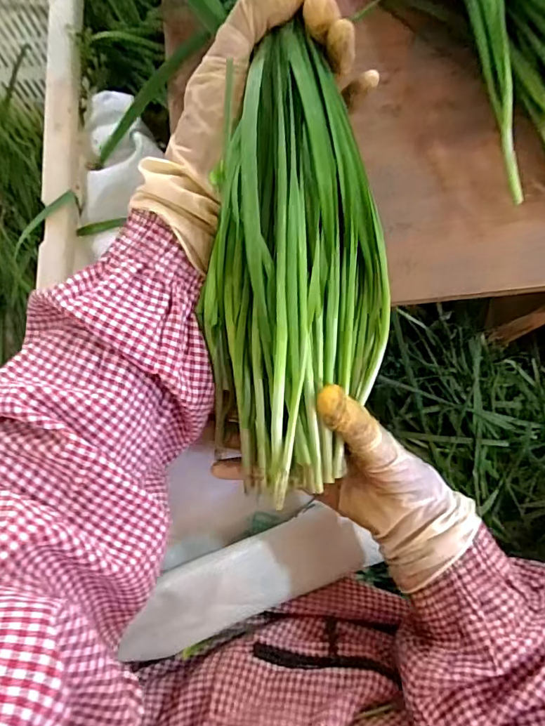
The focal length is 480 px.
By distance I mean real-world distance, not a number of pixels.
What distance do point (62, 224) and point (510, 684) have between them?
0.437 metres

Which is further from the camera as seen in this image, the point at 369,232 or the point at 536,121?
the point at 536,121

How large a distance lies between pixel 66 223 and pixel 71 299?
0.203 meters

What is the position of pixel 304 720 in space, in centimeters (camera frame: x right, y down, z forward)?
(1.9, 20.7, 27.7)

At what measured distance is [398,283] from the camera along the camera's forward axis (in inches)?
11.78

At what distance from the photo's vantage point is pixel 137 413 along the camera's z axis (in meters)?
0.240

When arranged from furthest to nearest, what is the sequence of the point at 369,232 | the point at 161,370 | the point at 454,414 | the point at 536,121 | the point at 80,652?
the point at 454,414
the point at 536,121
the point at 369,232
the point at 161,370
the point at 80,652

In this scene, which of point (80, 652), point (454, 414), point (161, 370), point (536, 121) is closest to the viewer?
point (80, 652)

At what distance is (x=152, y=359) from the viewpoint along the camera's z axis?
0.230 meters

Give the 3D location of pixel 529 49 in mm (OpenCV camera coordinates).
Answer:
(156, -191, 291)

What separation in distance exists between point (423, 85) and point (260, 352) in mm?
218

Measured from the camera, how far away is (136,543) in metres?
0.231

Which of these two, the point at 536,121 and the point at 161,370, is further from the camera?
the point at 536,121

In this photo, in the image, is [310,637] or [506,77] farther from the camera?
[310,637]

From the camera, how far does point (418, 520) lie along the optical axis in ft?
0.899

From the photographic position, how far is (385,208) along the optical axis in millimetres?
306

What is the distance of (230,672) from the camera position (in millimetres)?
299

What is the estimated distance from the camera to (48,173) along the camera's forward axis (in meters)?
0.403

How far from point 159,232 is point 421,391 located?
372 mm

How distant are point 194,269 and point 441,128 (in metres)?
0.193

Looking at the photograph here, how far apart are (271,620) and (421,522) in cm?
14.1

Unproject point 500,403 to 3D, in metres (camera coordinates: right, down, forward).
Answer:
(0.272, 0.048, 0.571)

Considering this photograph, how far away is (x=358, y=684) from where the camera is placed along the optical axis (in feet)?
0.954
